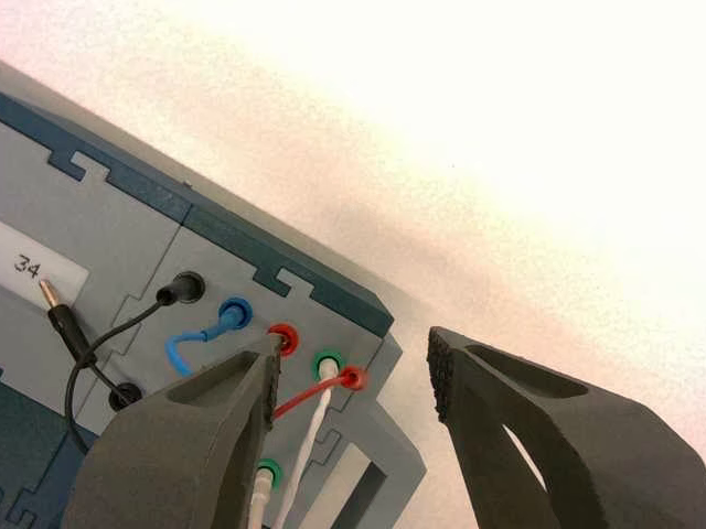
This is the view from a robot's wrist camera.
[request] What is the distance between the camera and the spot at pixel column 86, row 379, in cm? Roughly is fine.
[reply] About 20 centimeters.
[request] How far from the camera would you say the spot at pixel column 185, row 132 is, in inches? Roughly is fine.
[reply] About 11 inches.
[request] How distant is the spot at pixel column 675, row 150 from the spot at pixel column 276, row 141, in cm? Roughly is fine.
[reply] About 24 centimeters.
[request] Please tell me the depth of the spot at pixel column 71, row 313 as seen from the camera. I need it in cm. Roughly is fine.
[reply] About 19 centimeters.
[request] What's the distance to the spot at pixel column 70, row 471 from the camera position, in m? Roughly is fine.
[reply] About 0.20 meters.
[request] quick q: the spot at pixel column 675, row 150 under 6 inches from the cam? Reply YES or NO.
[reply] NO.
